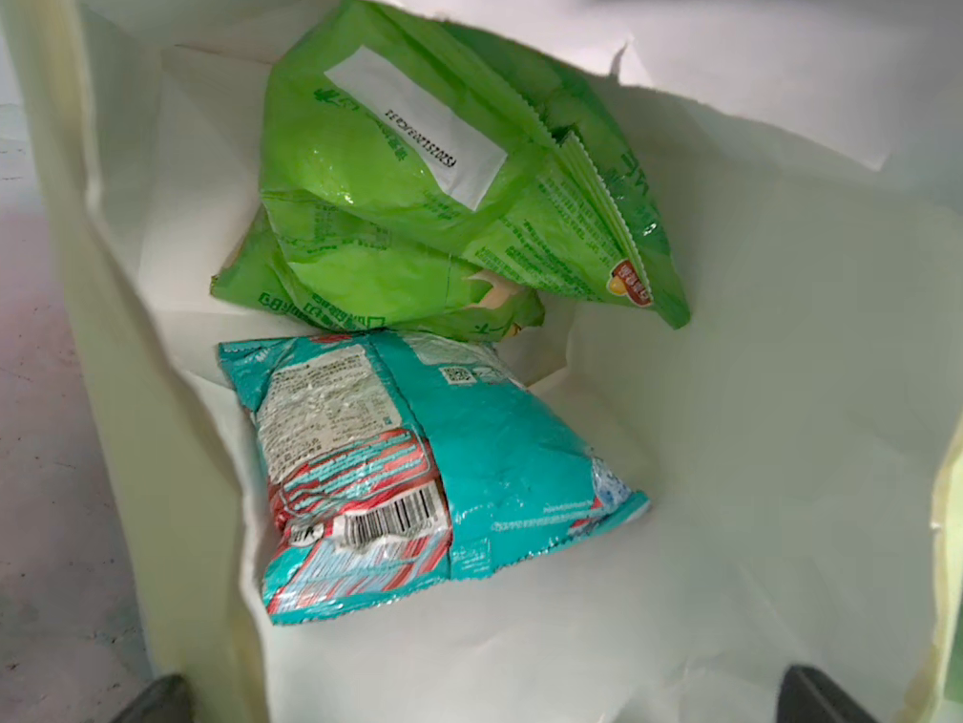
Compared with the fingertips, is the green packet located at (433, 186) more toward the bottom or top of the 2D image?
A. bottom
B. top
B
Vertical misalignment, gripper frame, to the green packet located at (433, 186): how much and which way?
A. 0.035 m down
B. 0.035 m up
B
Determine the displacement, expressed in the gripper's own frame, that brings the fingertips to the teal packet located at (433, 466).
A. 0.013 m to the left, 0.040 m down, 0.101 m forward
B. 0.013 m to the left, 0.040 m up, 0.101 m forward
A
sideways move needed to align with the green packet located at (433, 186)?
0.013 m to the left.
